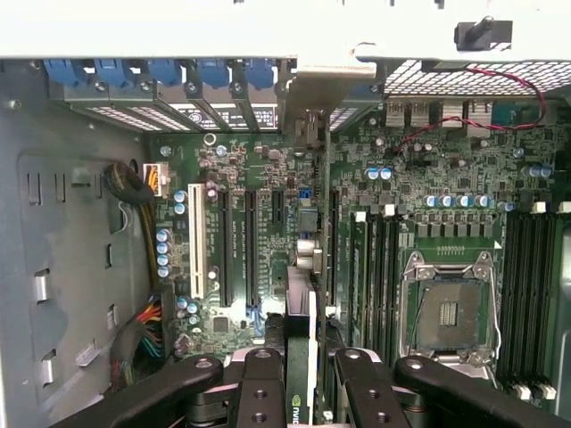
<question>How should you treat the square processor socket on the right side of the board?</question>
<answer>Avoid touching or bumping its centre, since the contacts there can be easily damaged.</answer>
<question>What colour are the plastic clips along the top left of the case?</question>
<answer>Blue</answer>
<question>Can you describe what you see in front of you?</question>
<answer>I'm looking into an open metal computer case with a circuit board full of slots, connectors and small components. My black gripper is at the bottom of the view, holding a card edge-on above the board. Bundles of cables run down the left side of the board.</answer>
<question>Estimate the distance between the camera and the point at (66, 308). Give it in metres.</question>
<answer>0.171 m</answer>
